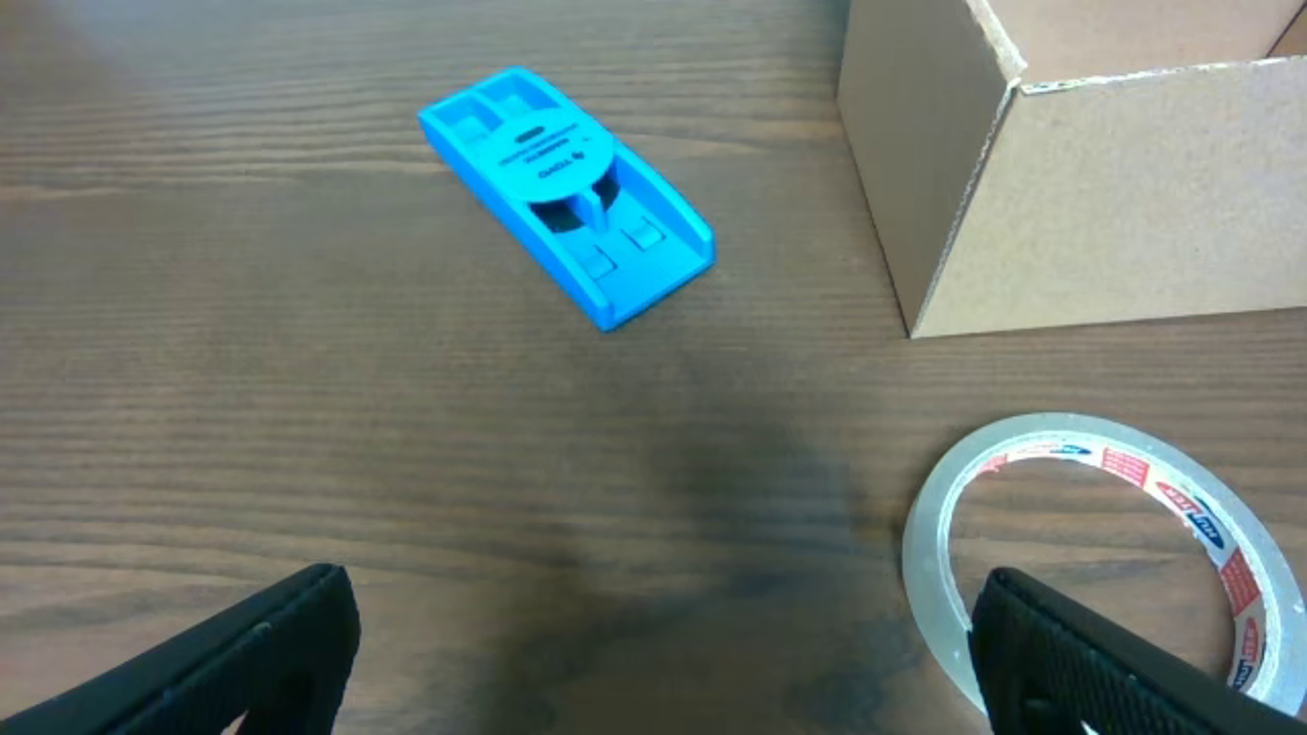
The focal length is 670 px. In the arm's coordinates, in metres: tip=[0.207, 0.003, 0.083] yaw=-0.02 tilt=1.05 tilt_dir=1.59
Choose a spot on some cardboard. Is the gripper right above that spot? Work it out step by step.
Cardboard: pixel (1083, 160)
Spot straight below the gripper: (679, 697)
Error right in the picture ≈ 0.105 m
Error up in the picture ≈ 0.110 m
Picture right, in the arm's axes = (cos(yaw), sin(yaw)) = (cos(-0.02), sin(-0.02)) = (1.000, -0.020)
Picture up, in the arm's axes = (-sin(yaw), cos(yaw)) = (0.020, 1.000)
Move = error right × picture right + error up × picture up = 0.105 × (1.000, -0.020) + 0.110 × (0.020, 1.000) = (0.107, 0.108) m
Target = tip + move = (0.207, 0.003) + (0.107, 0.108) = (0.314, 0.111) m
Length of the move = √(0.107² + 0.108²) = 0.152 m
Lined up (within 0.02 m)? 0.152 ≥ 0.02, so no
